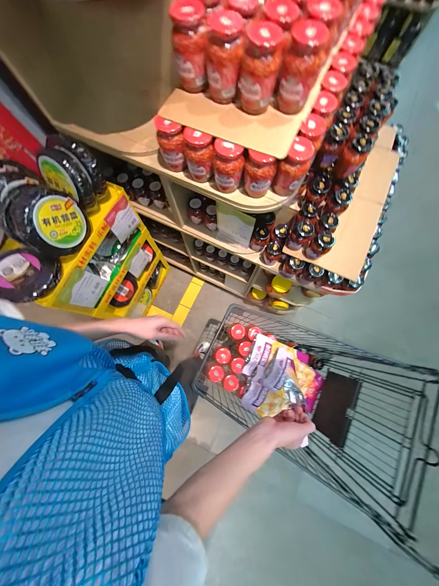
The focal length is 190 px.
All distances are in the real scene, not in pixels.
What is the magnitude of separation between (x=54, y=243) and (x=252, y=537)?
1.977 metres

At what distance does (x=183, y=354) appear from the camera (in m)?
1.442

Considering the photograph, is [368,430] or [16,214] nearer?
[16,214]

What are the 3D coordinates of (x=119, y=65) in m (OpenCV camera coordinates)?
(-0.315, -0.718, 0.614)

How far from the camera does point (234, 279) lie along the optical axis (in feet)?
4.118

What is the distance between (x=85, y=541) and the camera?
163 mm

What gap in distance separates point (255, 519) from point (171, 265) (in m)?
1.853

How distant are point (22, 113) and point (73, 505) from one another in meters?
1.035

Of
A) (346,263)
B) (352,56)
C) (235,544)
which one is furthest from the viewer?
(235,544)

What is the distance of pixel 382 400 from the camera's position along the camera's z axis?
0.708 meters

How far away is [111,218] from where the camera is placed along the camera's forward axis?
31.37 inches

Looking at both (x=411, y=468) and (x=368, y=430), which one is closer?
(x=411, y=468)

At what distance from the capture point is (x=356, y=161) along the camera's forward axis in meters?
0.581

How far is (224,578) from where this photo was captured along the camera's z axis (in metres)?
1.175

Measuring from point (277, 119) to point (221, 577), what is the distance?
88.55 inches

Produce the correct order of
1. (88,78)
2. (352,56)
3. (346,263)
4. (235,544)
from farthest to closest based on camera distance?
(235,544) > (346,263) > (88,78) > (352,56)

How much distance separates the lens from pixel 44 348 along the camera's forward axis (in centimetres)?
27.1

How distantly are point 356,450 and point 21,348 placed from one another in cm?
100.4

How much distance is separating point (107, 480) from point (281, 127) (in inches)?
28.59

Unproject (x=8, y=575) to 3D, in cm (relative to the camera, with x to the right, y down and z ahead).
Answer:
(-13.7, 18.3, 12.6)

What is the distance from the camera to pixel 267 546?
124.6 cm

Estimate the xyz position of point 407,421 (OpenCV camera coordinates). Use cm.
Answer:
(60.4, 41.4, 62.5)

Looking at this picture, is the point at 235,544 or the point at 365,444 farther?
the point at 235,544
